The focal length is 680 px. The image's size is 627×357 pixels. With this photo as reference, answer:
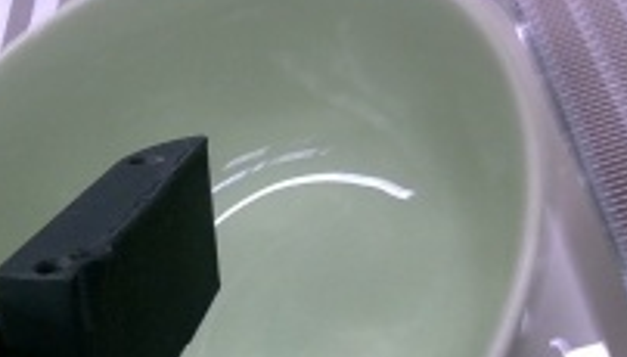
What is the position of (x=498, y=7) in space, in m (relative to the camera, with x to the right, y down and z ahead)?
(0.049, -0.045, 0.172)

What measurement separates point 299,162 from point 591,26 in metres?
0.091

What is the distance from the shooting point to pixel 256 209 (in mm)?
191

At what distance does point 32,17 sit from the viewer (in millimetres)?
279

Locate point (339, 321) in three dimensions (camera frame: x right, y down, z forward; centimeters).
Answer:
(0.7, 3.4, 16.5)

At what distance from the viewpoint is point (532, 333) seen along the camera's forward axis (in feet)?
0.473

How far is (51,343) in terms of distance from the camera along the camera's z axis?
0.069m

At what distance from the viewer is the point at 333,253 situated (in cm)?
17.5

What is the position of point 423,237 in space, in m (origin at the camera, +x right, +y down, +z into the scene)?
(0.028, 0.015, 0.167)

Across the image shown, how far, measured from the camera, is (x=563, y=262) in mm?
148

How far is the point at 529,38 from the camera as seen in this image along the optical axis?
0.164 metres

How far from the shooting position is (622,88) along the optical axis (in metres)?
0.166

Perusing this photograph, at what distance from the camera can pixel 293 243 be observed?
0.182m
